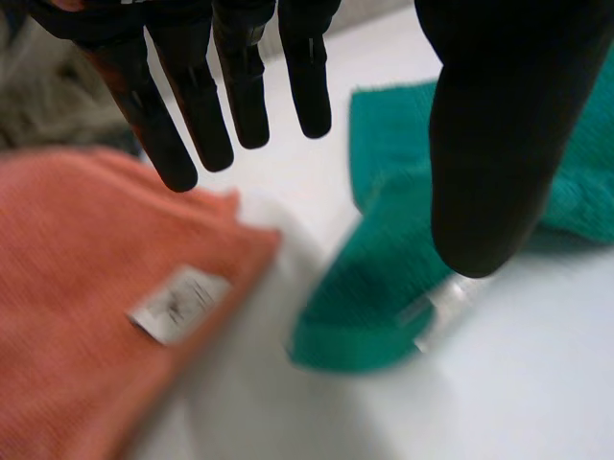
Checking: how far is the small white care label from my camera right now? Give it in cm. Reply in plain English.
Its depth is about 20.1 cm.
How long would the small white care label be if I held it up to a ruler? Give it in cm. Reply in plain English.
Best guess, 5.0 cm.
